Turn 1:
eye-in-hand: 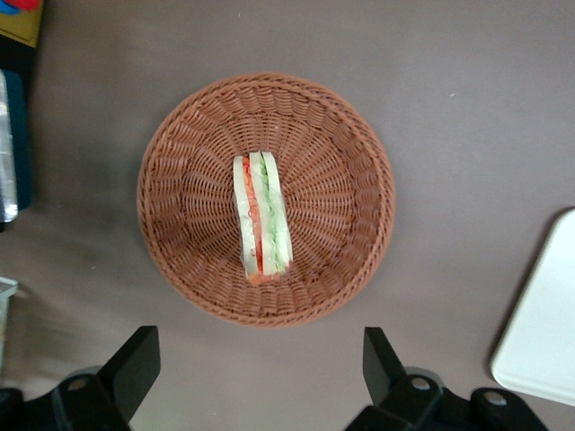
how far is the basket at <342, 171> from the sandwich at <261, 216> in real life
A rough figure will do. about 13 centimeters
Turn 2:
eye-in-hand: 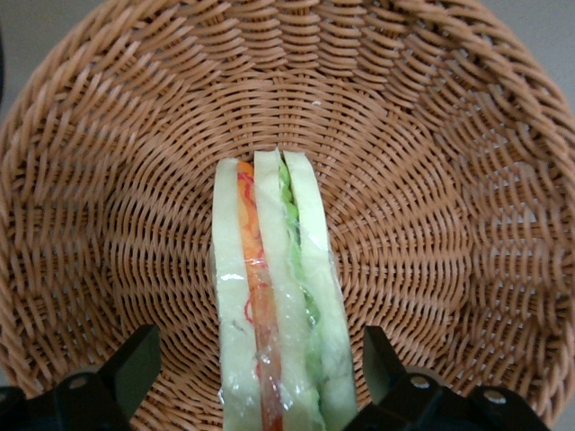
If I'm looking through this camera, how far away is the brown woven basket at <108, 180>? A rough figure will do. about 20 centimeters
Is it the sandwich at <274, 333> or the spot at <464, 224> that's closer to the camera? the sandwich at <274, 333>
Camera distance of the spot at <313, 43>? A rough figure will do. about 17 centimeters
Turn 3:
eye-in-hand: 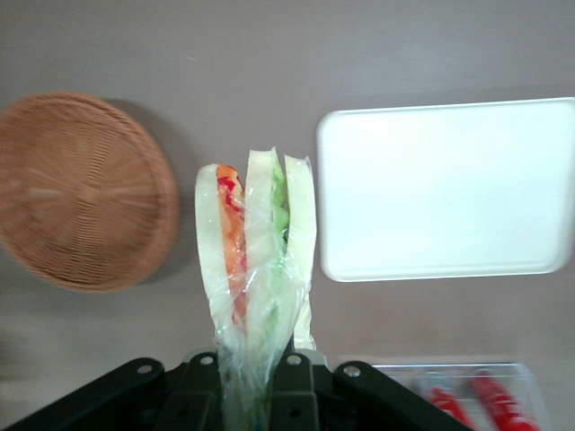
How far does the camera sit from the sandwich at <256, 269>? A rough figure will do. about 14 centimeters
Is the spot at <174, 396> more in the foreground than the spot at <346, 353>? yes
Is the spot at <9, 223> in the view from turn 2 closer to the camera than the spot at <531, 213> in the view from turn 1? yes
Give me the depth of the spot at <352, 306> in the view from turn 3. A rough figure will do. about 58 centimeters
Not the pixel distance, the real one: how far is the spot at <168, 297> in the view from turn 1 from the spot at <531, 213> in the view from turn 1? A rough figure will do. about 49 centimeters
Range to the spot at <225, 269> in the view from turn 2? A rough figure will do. about 13 centimeters
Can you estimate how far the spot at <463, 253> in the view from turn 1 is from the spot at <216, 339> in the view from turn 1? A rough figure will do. about 36 centimeters
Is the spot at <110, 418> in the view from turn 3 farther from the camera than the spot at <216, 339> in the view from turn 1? no
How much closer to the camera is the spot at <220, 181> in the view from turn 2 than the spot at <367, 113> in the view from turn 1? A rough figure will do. 26 centimeters
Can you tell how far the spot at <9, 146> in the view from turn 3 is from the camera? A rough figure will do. about 50 centimeters
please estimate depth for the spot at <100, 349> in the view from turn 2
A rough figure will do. about 21 centimeters
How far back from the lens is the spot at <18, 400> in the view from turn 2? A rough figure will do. about 10 centimeters
